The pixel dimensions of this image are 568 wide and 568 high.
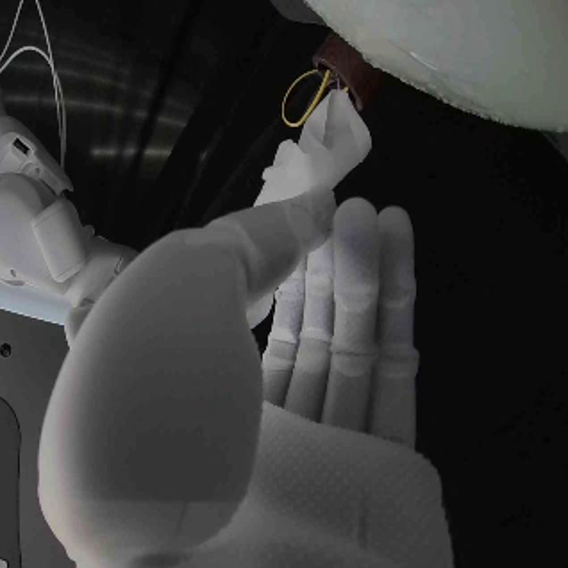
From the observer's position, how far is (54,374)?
0.82 metres

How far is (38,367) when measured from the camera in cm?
76.2

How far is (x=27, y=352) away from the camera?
738 millimetres

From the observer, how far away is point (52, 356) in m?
0.85

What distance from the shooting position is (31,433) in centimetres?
60.9
